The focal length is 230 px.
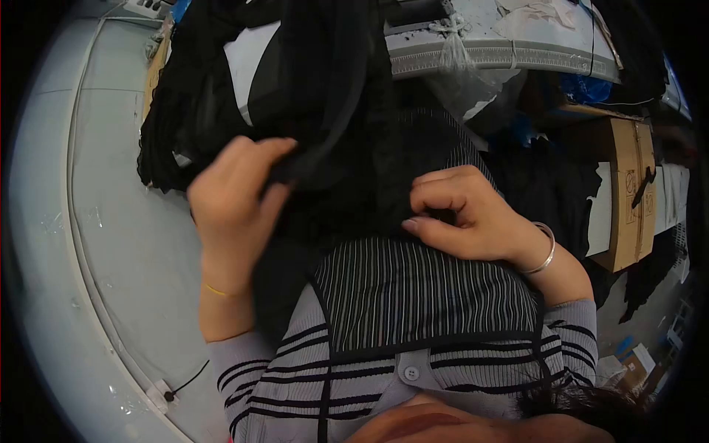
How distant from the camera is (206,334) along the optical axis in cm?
25.3

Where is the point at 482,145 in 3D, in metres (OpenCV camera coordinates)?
(0.458, -0.271, 0.708)

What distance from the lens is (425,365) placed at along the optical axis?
0.489 ft

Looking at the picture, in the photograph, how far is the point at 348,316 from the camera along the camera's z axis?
0.195 metres

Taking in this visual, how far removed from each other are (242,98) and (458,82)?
369 millimetres

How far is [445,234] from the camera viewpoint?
0.590ft

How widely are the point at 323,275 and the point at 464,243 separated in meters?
0.152

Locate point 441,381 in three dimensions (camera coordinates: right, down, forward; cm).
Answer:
(6.5, 12.4, 13.4)

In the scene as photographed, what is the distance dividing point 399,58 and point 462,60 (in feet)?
0.306

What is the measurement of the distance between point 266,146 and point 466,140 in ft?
1.325

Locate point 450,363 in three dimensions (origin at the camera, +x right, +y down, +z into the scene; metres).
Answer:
(0.075, 0.115, 0.145)

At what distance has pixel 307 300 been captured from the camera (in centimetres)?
24.5

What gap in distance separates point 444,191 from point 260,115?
12.92 inches

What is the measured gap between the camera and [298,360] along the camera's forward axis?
0.196 meters

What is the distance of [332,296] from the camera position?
0.220 meters

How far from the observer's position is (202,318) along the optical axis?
24.5 centimetres

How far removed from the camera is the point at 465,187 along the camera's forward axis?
0.167 metres
